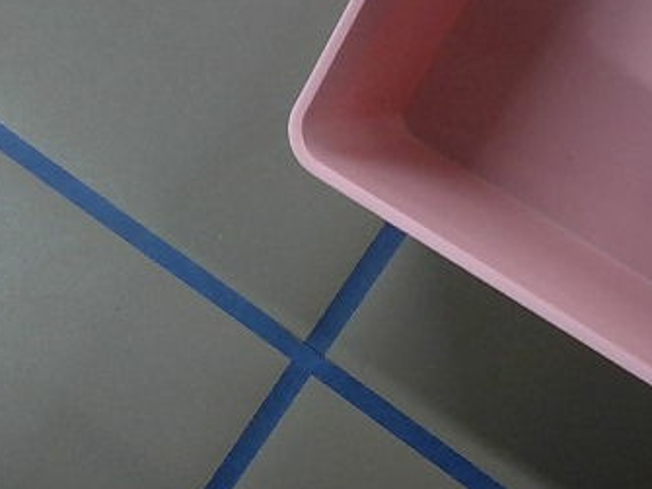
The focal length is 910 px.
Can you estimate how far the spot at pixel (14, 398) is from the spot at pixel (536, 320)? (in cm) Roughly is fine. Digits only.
23
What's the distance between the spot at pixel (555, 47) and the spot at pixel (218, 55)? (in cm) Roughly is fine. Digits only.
13
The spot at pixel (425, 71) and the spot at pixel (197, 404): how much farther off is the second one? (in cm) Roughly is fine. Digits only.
5
